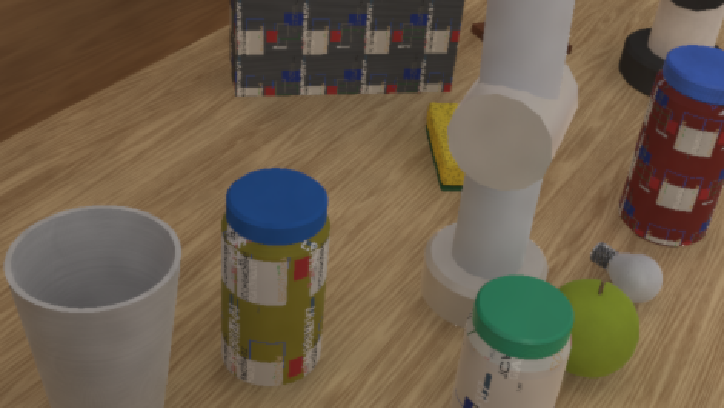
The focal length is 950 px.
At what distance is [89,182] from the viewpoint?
0.737 m

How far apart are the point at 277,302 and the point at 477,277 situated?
0.496ft

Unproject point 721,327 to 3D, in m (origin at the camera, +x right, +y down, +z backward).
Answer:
(0.257, 0.089, -0.657)

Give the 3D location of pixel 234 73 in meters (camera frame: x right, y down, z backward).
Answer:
(-0.111, -0.115, -0.847)

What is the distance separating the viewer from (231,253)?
53.1cm

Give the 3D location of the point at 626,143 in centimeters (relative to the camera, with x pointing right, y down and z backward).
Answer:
(24.1, -5.5, -84.5)

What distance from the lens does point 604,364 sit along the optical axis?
579 millimetres

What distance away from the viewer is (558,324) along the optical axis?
0.511 meters

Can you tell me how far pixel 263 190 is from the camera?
53.4 centimetres

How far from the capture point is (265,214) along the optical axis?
1.696 feet

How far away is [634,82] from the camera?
3.028 ft

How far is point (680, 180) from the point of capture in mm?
683

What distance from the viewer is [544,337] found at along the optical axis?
19.74 inches
